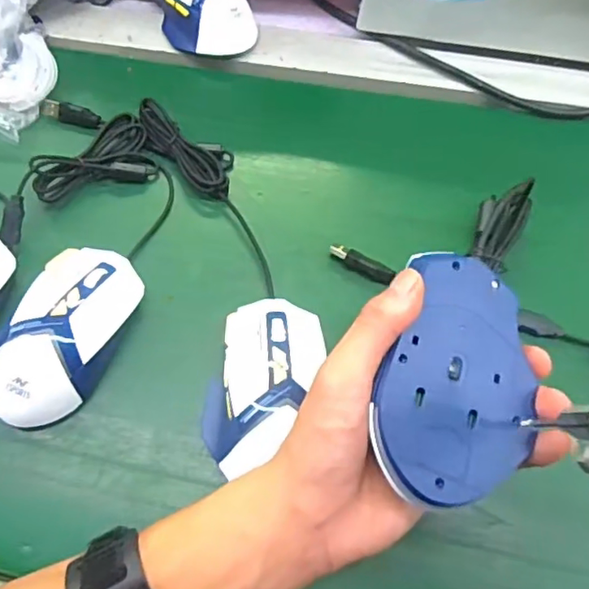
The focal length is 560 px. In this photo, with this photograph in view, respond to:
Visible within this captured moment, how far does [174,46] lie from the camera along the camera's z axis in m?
0.485

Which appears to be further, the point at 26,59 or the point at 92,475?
the point at 26,59

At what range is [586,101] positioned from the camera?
0.497 metres

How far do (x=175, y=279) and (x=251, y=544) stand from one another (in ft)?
0.624

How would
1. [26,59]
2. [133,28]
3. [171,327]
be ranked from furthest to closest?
[133,28] > [26,59] > [171,327]

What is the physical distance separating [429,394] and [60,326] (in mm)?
212

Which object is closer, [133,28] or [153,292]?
[153,292]

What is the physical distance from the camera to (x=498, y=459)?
0.273 meters

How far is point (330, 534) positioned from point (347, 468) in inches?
1.27

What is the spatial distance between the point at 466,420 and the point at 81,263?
0.808ft

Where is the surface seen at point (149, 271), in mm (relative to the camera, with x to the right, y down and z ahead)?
(-106, -17, 394)

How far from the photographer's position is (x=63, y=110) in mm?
439

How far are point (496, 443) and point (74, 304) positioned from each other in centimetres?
24.2

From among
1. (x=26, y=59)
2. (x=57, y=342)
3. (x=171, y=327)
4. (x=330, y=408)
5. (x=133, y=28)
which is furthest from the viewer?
(x=133, y=28)

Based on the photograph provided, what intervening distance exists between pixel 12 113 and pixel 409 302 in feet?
1.200

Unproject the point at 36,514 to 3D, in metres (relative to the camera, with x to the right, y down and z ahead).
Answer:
(-0.155, 0.130, 0.326)

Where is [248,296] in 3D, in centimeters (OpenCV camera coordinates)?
(-3.5, 0.1, 39.1)

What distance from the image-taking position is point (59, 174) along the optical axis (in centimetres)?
40.1

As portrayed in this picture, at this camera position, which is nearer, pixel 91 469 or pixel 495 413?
pixel 495 413

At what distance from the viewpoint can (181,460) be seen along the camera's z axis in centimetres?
34.4

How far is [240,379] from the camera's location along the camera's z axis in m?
0.332

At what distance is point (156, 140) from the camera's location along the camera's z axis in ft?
1.406

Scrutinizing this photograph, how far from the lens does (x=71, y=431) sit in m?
0.344
